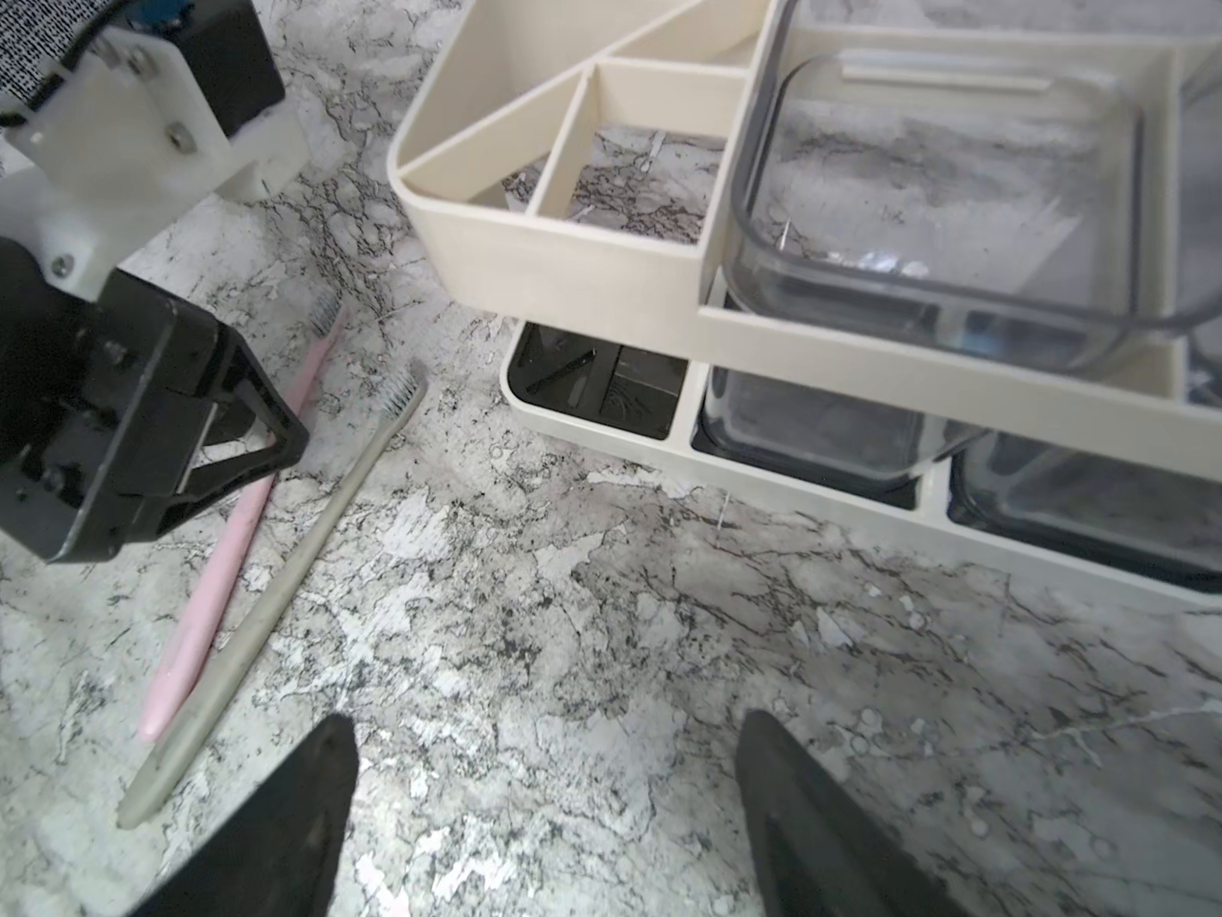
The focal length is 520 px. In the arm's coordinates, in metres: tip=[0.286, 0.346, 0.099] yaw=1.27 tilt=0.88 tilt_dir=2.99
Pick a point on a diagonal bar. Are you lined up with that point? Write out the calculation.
Diagonal bar: at (552, 84)
Where the gripper would land if lowered straight down: (596, 723)
Offset right in the image ≈ 0.006 m, after correcting for the viewing angle (in raw pixels, the point is left of the landing spot)
Offset up in the image ≈ 0.121 m
Image right, in the arm's axes = (cos(yaw), sin(yaw)) = (cos(1.27), sin(1.27)) = (0.296, 0.955)
Image up, in the arm's axes = (-sin(yaw), cos(yaw)) = (-0.955, 0.296)
Move = offset right × image right + offset up × image up = 0.006 × (0.296, 0.955) + 0.121 × (-0.955, 0.296) = (-0.114, 0.042) m
Goal = tip + move = (0.286, 0.346) + (-0.114, 0.042) = (0.172, 0.388) m
Length of the move = √((-0.114)² + 0.042²) = 0.121 m
Lined up (within 0.02 m)? 0.121 ≥ 0.02, so no
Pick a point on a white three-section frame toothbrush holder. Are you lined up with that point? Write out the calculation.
White three-section frame toothbrush holder: at (548, 266)
Where the gripper would land if lowered straight down: (596, 723)
Offset right in the image ≈ 0.004 m
Offset up in the image ≈ 0.085 m
Image right, in the arm's axes = (cos(yaw), sin(yaw)) = (cos(1.27), sin(1.27)) = (0.296, 0.955)
Image up, in the arm's axes = (-sin(yaw), cos(yaw)) = (-0.955, 0.296)
Move = offset right × image right + offset up × image up = 0.004 × (0.296, 0.955) + 0.085 × (-0.955, 0.296) = (-0.080, 0.029) m
Goal = tip + move = (0.286, 0.346) + (-0.080, 0.029) = (0.206, 0.375) m
Length of the move = √((-0.080)² + 0.029²) = 0.085 m
Lined up (within 0.02 m)? 0.085 ≥ 0.02, so no
